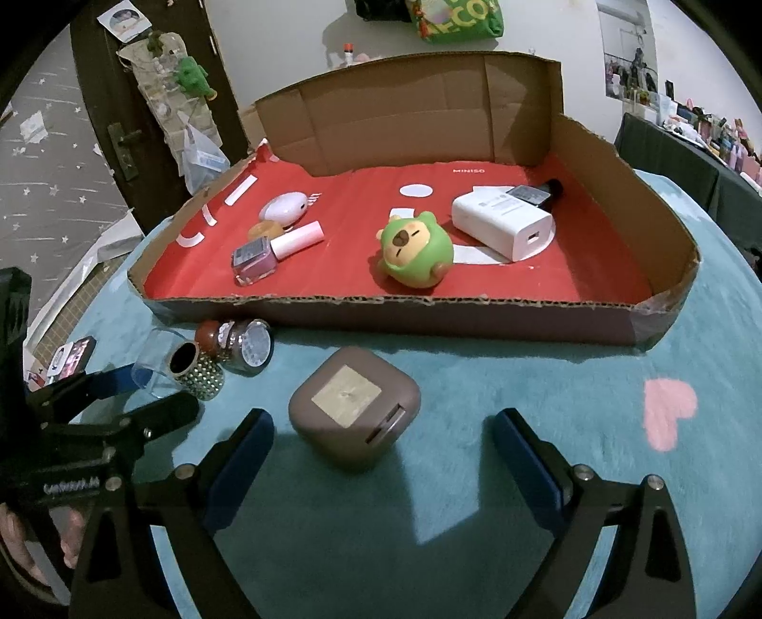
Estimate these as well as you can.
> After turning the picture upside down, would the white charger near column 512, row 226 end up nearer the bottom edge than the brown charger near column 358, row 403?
yes
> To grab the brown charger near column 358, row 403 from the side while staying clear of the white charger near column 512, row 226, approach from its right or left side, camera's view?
left
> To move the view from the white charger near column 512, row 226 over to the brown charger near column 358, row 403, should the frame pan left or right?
left
